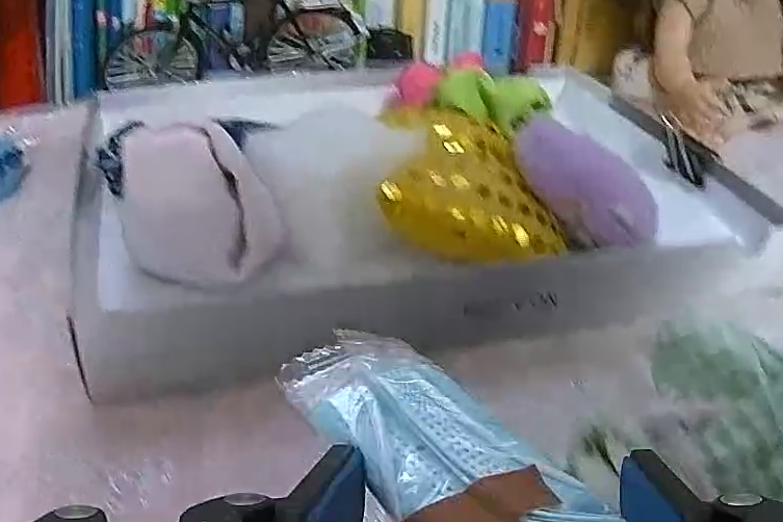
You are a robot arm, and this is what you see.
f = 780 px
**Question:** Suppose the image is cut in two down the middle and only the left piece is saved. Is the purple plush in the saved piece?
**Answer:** no

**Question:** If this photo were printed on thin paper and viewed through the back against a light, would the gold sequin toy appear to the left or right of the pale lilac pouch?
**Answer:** left

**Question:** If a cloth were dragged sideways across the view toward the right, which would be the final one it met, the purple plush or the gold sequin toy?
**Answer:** the purple plush

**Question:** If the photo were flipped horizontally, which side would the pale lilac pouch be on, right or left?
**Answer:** right

